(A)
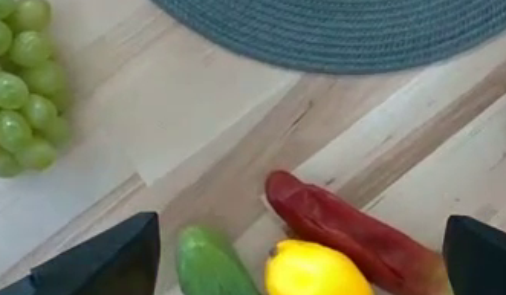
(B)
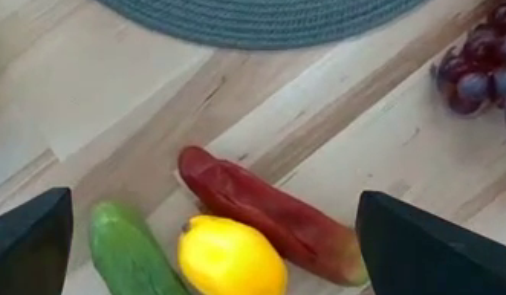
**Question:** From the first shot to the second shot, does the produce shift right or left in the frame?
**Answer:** Left

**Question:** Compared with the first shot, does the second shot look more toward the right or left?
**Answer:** Right

